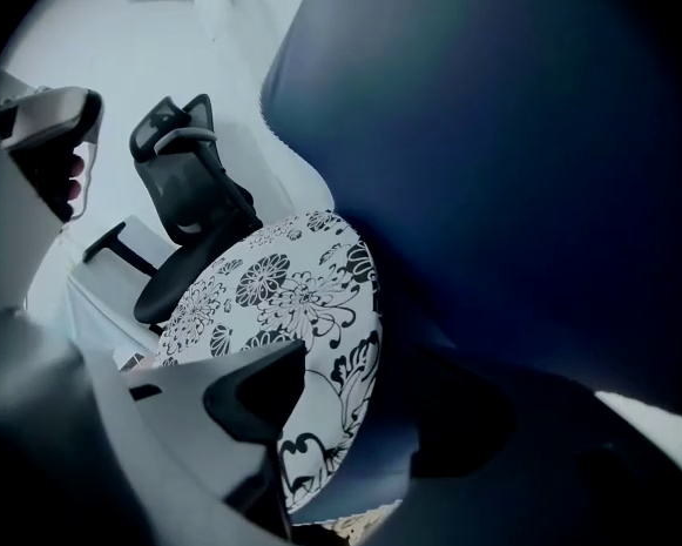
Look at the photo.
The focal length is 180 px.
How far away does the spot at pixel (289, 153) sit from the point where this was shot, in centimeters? 51.7 centimeters
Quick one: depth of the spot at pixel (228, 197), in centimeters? 49.7 centimeters
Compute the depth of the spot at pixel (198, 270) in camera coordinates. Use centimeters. 41.8 centimeters
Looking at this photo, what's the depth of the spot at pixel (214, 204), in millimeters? 680 millimeters
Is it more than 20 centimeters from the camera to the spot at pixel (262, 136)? Yes
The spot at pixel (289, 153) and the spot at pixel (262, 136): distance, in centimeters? 10.8 centimeters
